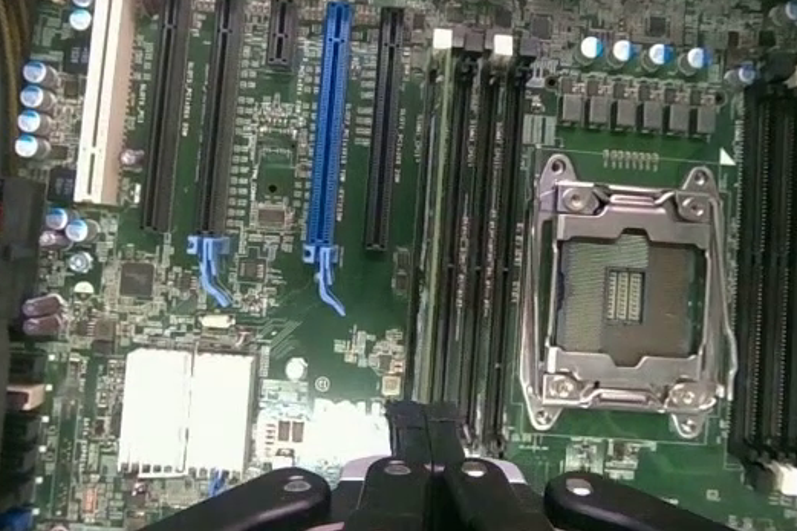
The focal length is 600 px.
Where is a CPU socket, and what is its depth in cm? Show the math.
Location: (624, 297)
Edge pixels: (623, 409), (637, 186)
Size in pixels = √((637 − 623)² + (409 − 186)²) = 223 px
Actual size ≈ 8.3 cm
Distance from the camera = focal length × actual size / size in pixels = 600 × 8.3 / 223 = 22.3 cm
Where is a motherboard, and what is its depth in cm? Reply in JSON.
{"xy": [389, 156], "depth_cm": 22.7}
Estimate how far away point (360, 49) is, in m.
0.23
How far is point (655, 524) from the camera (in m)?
0.08
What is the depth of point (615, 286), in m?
0.23
